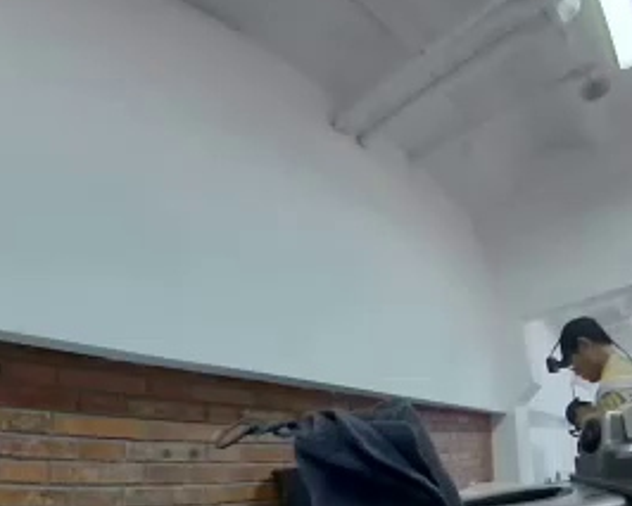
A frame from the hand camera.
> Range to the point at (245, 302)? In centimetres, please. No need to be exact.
Roughly 101 cm from the viewpoint.
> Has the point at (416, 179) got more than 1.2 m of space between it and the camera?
yes
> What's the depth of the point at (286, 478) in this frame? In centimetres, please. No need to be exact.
It's 91 cm away.
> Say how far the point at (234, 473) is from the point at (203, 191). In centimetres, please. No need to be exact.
86 cm or so.
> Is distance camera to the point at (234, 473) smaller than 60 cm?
no
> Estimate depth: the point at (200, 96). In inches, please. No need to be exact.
The camera is 51 in from the point at (200, 96).
